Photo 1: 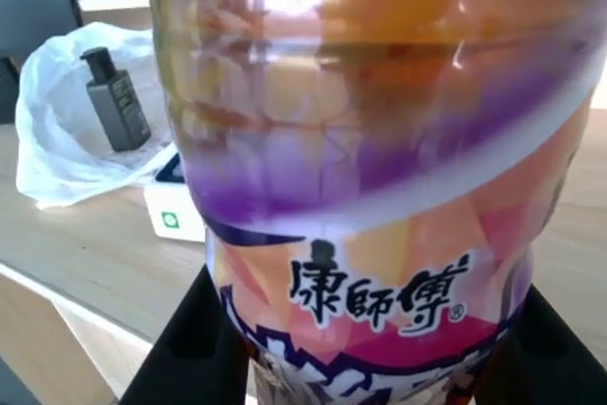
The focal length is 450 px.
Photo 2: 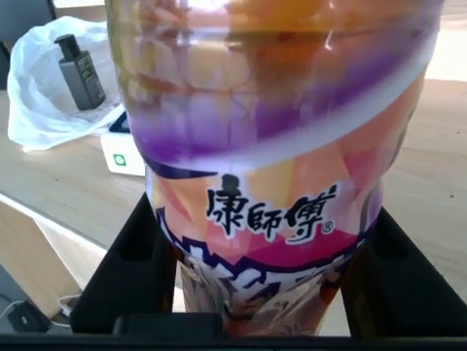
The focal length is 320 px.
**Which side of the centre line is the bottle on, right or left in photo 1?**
left

